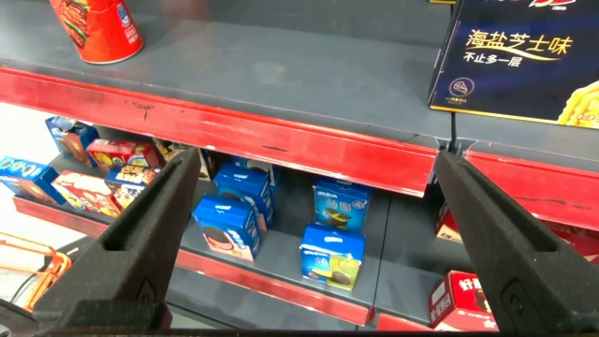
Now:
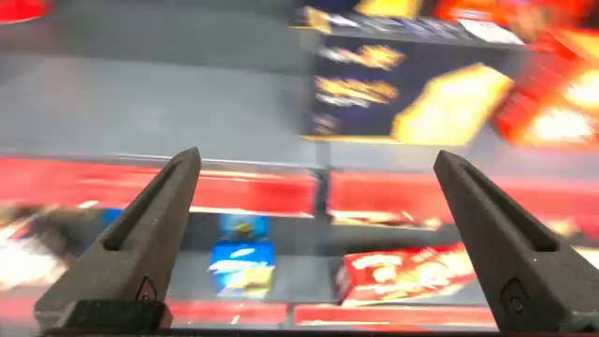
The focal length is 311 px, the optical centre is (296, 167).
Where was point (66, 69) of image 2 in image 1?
[205, 31]
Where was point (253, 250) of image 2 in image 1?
[341, 241]
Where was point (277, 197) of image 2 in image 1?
[384, 166]
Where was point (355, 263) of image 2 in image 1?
[462, 283]
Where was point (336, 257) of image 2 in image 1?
[430, 273]
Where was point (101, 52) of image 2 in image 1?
[235, 19]
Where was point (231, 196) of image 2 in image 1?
[334, 158]
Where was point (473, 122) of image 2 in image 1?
out of view
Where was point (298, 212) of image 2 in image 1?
[405, 189]
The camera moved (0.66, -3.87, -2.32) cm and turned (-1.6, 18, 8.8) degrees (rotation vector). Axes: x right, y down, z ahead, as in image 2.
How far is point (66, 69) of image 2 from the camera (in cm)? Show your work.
In image 1: (205, 31)
Lens distortion: small
With the camera's turn undone = (205, 31) rotated by (1.6, -18, -8.8) degrees = (56, 22)
Disparity in y = 22 − 69 = -47 px
Pixels from centre = 22 − 167 = -145 px
Depth = (focal length × move down − pixels from centre × move ahead) ÷ disparity = (311 × (-3.87) − (-145) × (-2.32)) ÷ (-47) = (-1203.57 − 336.4) ÷ (-47) = -1539.97 ÷ (-47) = 32.8 cm
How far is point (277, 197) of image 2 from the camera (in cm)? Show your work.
In image 1: (384, 166)
Lens distortion: small
With the camera's turn undone = (384, 166) rotated by (1.6, -18, -8.8) degrees = (283, 152)
Disparity in y = 152 − 197 = -45 px
Pixels from centre = 152 − 167 = -15 px
Depth = (focal length × move down − pixels from centre × move ahead) ÷ disparity = (311 × (-3.87) − (-15) × (-2.32)) ÷ (-45) = (-1203.57 − 34.8) ÷ (-45) = -1238.37 ÷ (-45) = 27.5 cm
